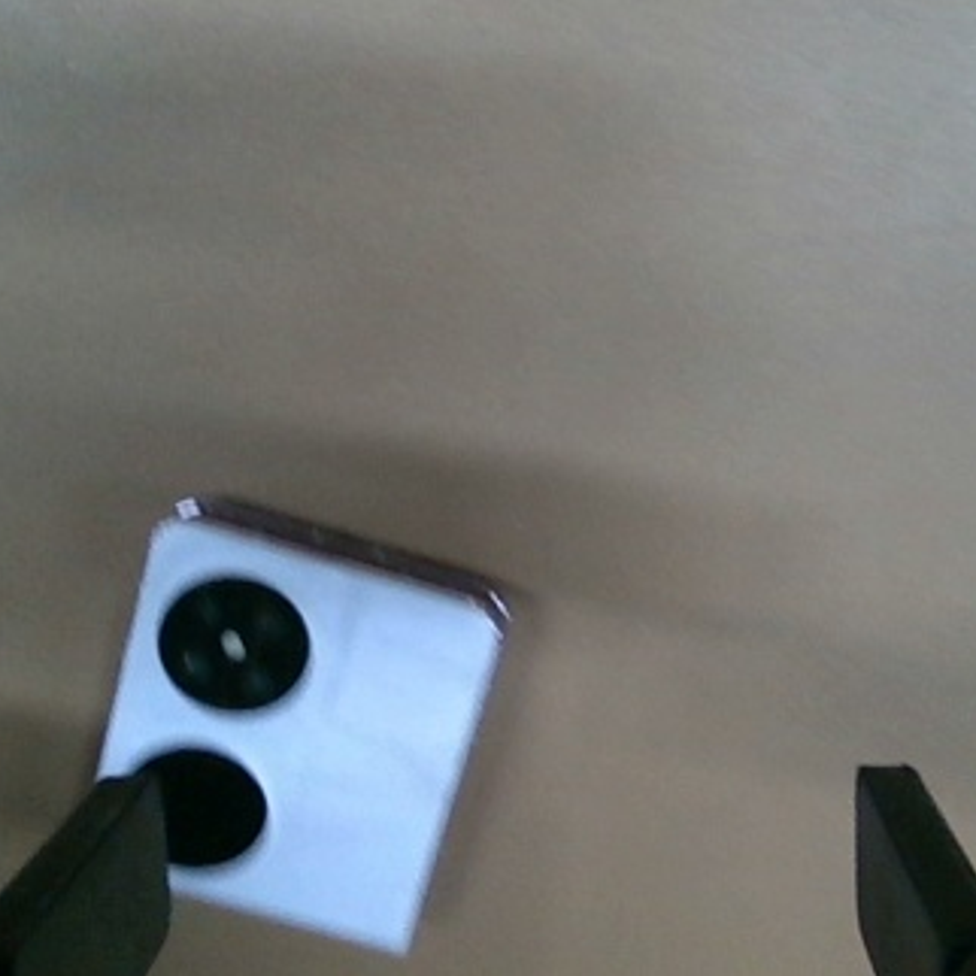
### For my lab report, what is the width of the phone? Report lengths in cm. Just the number.
7.5

### i need the depth for the phone
Report lengths in cm. Just the number.
24.6

